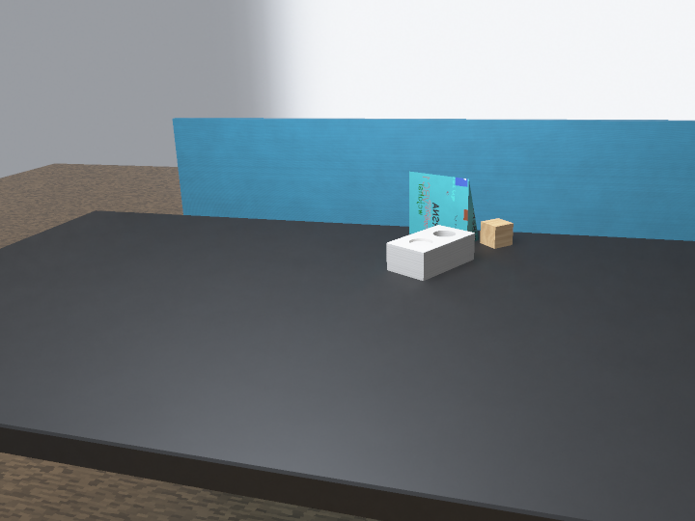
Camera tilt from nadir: 71°
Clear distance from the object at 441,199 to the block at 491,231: 0.9cm
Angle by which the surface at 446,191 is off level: 90°
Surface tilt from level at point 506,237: 90°
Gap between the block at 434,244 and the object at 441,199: 4.4cm
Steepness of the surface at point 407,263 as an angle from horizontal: 90°
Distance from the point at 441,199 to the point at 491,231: 8.9cm
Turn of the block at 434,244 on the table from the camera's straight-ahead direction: 46°
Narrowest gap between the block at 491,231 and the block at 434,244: 5.9cm
